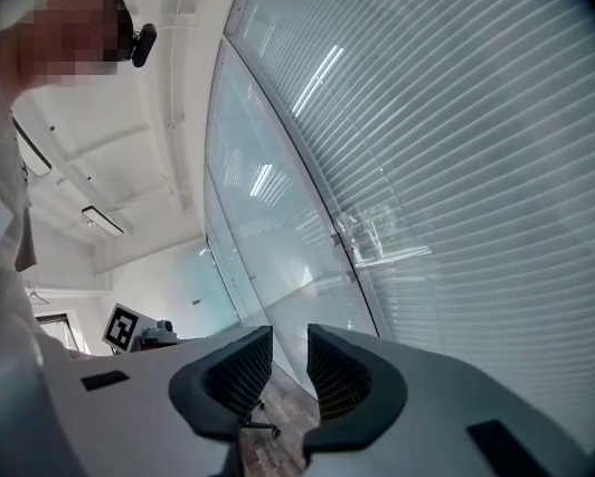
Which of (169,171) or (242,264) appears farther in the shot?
(169,171)

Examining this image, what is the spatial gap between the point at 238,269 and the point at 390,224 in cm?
156.0

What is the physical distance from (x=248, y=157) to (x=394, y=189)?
0.667 metres

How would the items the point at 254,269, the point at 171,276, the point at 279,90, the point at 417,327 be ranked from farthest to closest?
1. the point at 171,276
2. the point at 254,269
3. the point at 279,90
4. the point at 417,327

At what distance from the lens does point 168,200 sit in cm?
344.5

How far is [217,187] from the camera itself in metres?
1.385

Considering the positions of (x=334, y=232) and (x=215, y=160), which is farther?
(x=215, y=160)

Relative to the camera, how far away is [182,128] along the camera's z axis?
200.0 centimetres

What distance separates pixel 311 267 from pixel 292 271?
0.157 metres

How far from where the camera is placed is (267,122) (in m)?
0.534

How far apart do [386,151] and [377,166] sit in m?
0.037

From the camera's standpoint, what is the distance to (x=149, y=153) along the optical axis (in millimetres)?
2013

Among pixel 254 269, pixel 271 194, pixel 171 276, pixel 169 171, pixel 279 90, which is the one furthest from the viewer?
pixel 171 276

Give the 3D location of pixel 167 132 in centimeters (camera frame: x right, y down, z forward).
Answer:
(-185.1, -153.5, 182.8)

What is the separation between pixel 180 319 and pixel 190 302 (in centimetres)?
47.4

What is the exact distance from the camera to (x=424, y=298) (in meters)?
0.321

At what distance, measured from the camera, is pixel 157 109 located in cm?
138.6

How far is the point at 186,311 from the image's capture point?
3.392 m

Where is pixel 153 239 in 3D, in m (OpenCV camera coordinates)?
(-3.697, -0.006, 3.557)

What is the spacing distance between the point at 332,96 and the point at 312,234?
0.393 metres

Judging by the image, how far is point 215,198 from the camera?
1585mm

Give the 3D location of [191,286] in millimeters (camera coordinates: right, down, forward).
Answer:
(-2603, 1167, 3661)
